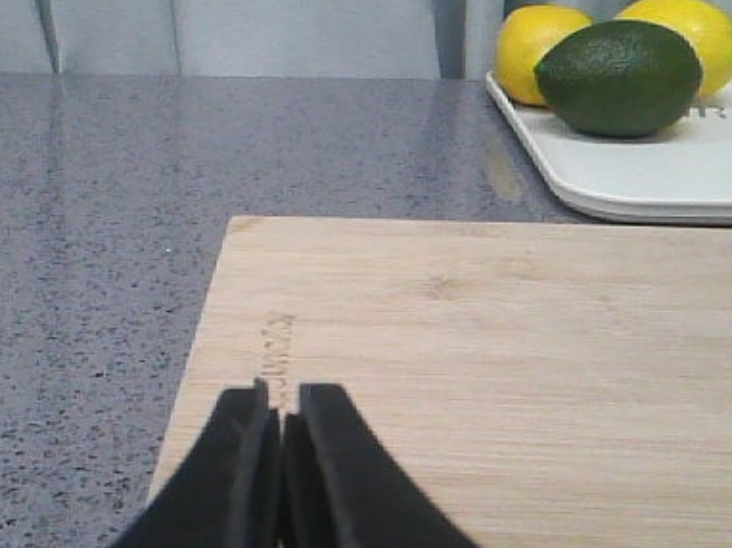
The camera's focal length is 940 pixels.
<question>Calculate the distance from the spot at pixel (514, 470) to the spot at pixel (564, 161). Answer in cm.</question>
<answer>29.3 cm</answer>
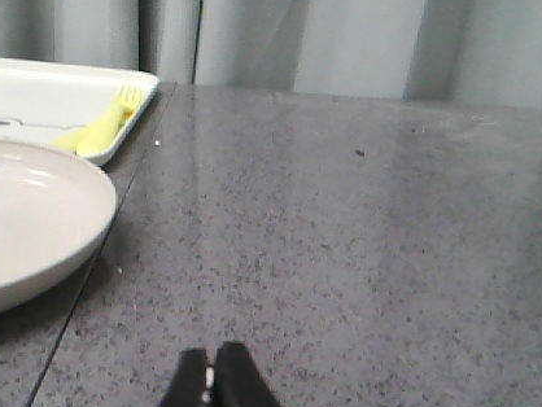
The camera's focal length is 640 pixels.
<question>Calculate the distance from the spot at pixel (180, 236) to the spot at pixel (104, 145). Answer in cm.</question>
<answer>12.8 cm</answer>
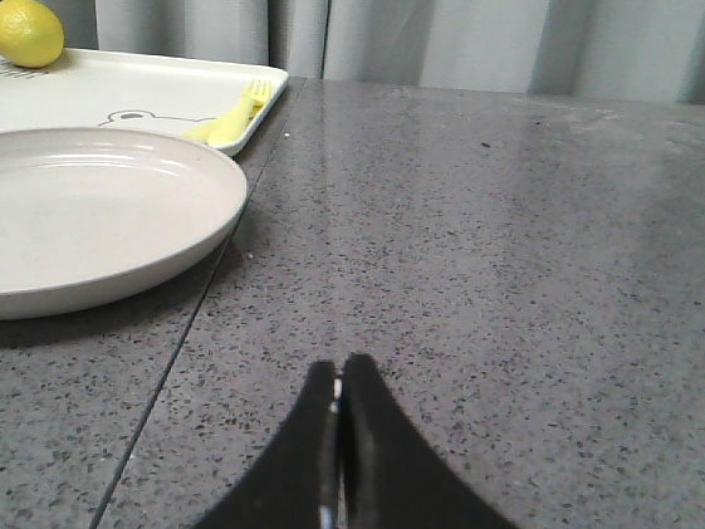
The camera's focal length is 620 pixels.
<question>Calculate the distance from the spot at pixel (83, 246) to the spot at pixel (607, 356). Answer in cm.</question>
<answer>25.4 cm</answer>
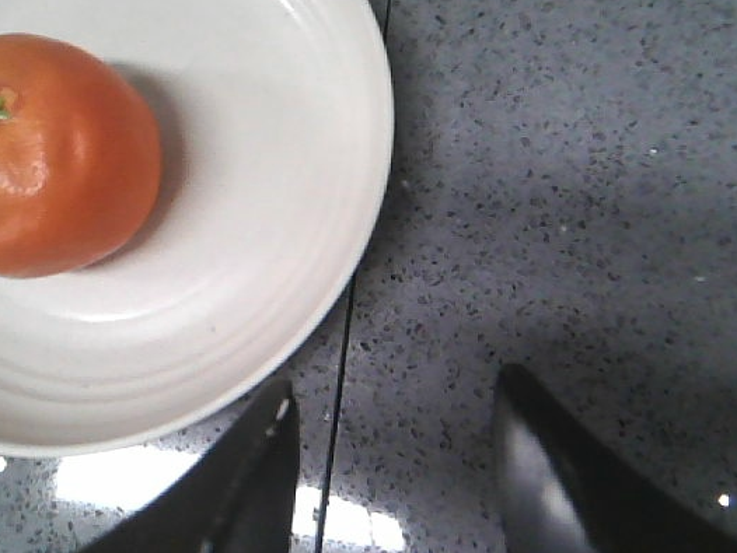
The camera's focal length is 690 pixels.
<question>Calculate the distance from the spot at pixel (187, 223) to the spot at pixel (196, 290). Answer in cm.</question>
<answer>2.4 cm</answer>
